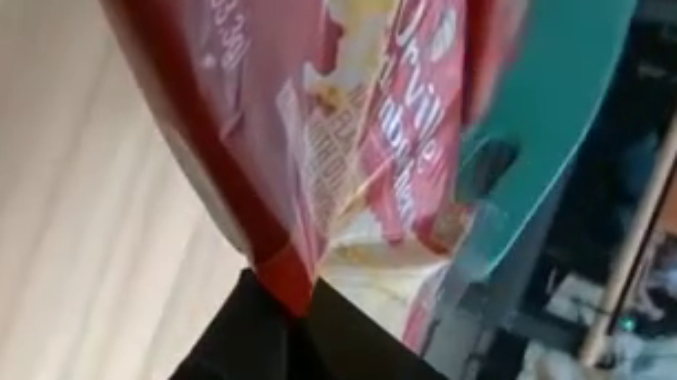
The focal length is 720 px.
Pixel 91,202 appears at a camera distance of 10.7 in.
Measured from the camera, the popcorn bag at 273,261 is 3.8 in away.
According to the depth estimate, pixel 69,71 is 9.4 in from the camera.
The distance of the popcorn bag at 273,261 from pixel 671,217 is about 99.0 in.
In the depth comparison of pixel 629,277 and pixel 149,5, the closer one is pixel 149,5.
